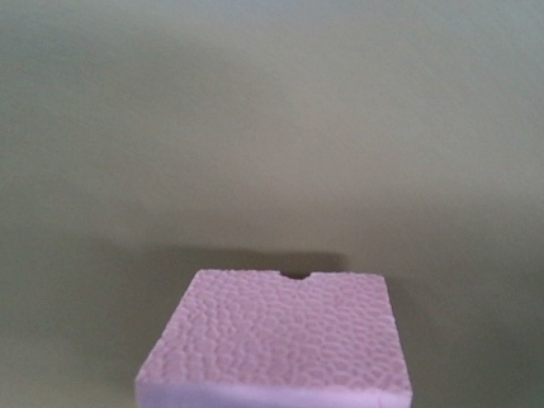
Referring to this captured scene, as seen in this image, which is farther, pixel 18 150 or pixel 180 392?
pixel 18 150

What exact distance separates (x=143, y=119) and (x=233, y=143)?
3.1 centimetres

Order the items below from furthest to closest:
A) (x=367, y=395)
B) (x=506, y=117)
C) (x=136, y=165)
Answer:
(x=136, y=165), (x=506, y=117), (x=367, y=395)

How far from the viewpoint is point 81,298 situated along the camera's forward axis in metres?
0.192

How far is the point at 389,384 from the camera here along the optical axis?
0.341ft

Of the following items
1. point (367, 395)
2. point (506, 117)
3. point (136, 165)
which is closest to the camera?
point (367, 395)

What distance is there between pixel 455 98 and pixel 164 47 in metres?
0.094

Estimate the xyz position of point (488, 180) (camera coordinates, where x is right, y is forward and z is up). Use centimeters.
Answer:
(7.3, 16.0, 0.8)

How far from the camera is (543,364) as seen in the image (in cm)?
17.8

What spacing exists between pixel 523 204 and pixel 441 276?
0.123ft

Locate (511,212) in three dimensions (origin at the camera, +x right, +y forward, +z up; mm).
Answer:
(83, 162, -3)

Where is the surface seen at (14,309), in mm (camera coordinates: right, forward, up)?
(-99, 197, -41)

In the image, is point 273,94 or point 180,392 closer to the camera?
point 180,392

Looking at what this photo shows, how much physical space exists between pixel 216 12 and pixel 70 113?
59 millimetres

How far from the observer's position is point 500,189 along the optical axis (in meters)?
0.160

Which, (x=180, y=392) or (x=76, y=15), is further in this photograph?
(x=76, y=15)

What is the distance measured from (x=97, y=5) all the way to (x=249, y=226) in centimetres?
8.4

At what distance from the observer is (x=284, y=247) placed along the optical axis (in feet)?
0.577

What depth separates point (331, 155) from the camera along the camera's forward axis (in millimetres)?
164

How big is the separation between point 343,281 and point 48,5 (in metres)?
0.125

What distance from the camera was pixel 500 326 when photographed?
17.5 cm

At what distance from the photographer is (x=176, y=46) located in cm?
16.0

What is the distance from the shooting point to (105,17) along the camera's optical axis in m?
0.160
